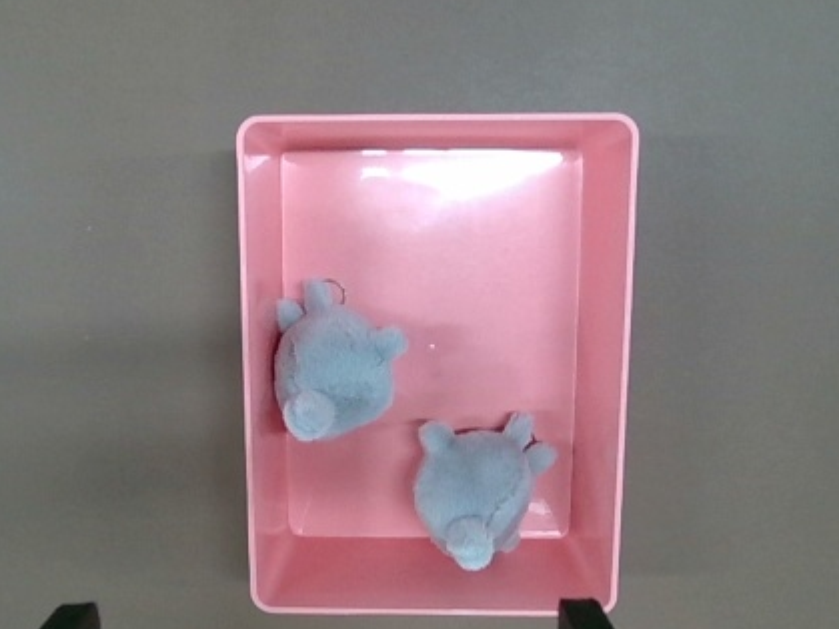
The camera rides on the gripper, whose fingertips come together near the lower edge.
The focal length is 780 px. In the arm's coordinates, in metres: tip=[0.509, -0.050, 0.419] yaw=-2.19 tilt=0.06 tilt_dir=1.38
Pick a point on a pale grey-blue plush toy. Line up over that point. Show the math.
Pale grey-blue plush toy: pixel (477, 477)
Spot straight below the gripper: (389, 343)
Error right in the picture ≈ 0.058 m
Error up in the picture ≈ -0.092 m
Picture right, in the arm's axes = (cos(yaw), sin(yaw)) = (cos(-2.19), sin(-2.19)) = (-0.580, -0.814)
Picture up, in the arm's axes = (-sin(yaw), cos(yaw)) = (0.814, -0.580)
Move = error right × picture right + error up × picture up = 0.058 × (-0.580, -0.814) + (-0.092) × (0.814, -0.580) = (-0.109, 0.006) m
New position = tip + move = (0.509, -0.050) + (-0.109, 0.006) = (0.400, -0.044) m
Length of the move = √((-0.109)² + 0.006²) = 0.109 m
Lined up to begin with (within 0.02 m)? 0.109 ≥ 0.02, so no
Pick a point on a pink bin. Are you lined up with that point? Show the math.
Pink bin: pixel (477, 233)
Spot straight below the gripper: (389, 343)
Error right in the picture ≈ 0.064 m
Error up in the picture ≈ 0.072 m
Picture right, in the arm's axes = (cos(yaw), sin(yaw)) = (cos(-2.19), sin(-2.19)) = (-0.580, -0.814)
Picture up, in the arm's axes = (-sin(yaw), cos(yaw)) = (0.814, -0.580)
Move = error right × picture right + error up × picture up = 0.064 × (-0.580, -0.814) + 0.072 × (0.814, -0.580) = (0.021, -0.094) m
New position = tip + move = (0.509, -0.050) + (0.021, -0.094) = (0.530, -0.144) m
Length of the move = √(0.021² + (-0.094)²) = 0.096 m
Lined up (within 0.02 m)? 0.096 ≥ 0.02, so no
